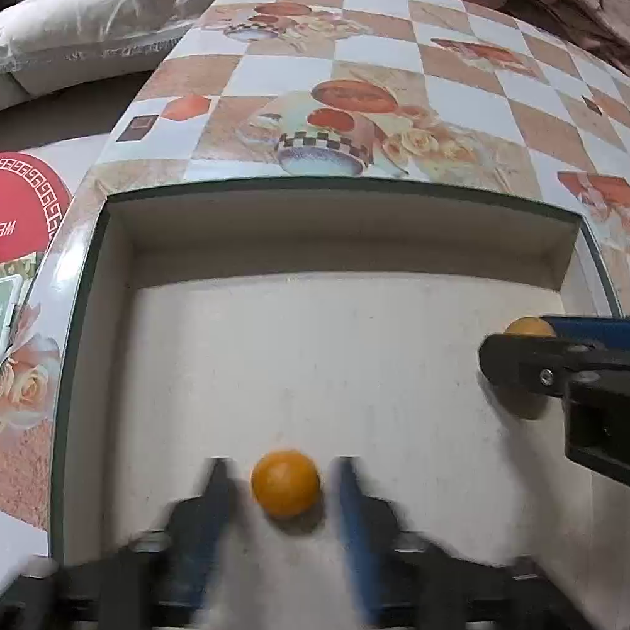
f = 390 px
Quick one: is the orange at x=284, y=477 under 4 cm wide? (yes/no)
Yes.
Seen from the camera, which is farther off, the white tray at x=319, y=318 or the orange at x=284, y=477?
white tray
